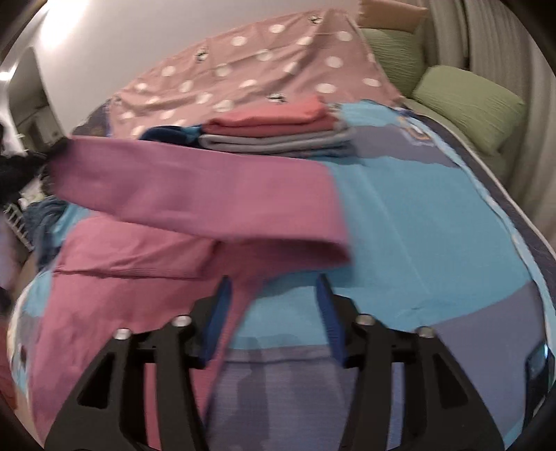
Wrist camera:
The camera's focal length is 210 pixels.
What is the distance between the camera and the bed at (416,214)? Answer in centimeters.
approximately 21 cm
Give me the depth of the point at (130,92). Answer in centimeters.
approximately 86 cm
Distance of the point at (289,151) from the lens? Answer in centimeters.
approximately 29 cm
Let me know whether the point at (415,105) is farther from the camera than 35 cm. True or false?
true
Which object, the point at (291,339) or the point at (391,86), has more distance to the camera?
the point at (391,86)
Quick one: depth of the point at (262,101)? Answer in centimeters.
approximately 71 cm
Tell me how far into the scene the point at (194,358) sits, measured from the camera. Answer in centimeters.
approximately 6 cm
